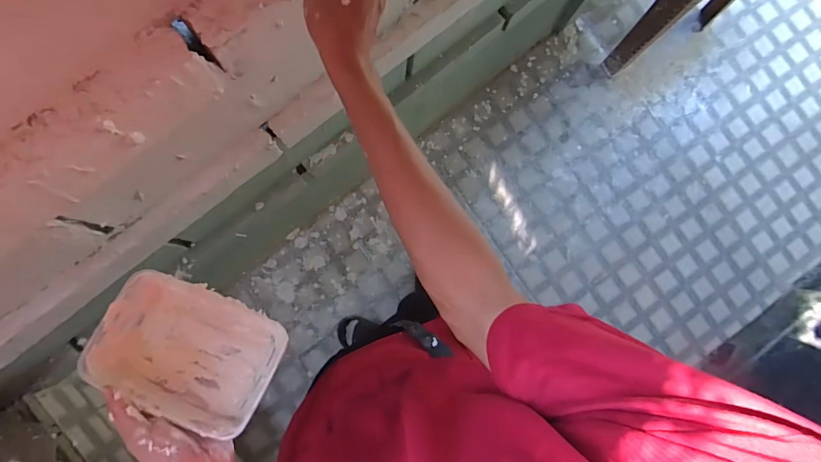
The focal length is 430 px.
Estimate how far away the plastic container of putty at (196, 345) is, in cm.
42.6
